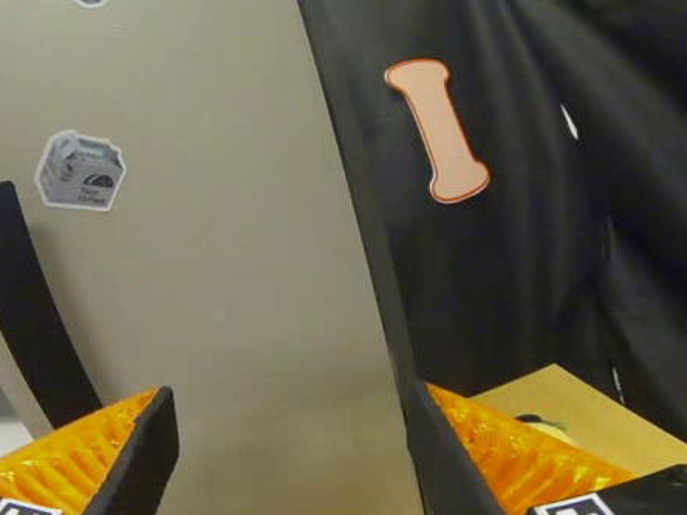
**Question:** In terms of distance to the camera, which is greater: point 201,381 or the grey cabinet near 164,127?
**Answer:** point 201,381

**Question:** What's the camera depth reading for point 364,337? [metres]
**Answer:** 0.369

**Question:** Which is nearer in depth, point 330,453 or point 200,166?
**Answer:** point 200,166

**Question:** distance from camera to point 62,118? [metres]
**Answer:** 0.248

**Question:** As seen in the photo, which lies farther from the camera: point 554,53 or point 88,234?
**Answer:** point 554,53

